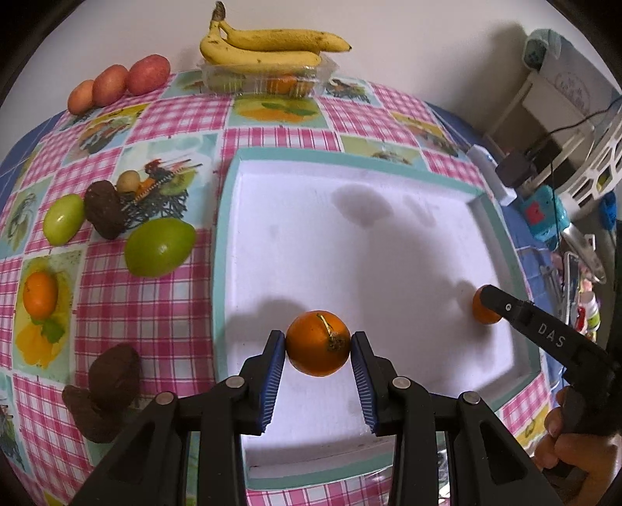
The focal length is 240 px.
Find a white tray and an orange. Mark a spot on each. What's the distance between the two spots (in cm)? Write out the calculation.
White tray: pixel (350, 241), depth ≈ 18.9 cm
Orange: pixel (318, 343), depth ≈ 11.1 cm
Offset across the image ≈ 6.4 cm
Depth offset = 18.9 − 11.1 = 7.8 cm
Total distance = √(offset across the image² + depth offset²) = √(6.4² + 7.8²) = 10.1 cm
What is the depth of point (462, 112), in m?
0.43
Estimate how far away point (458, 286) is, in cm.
20.0
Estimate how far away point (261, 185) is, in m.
0.19
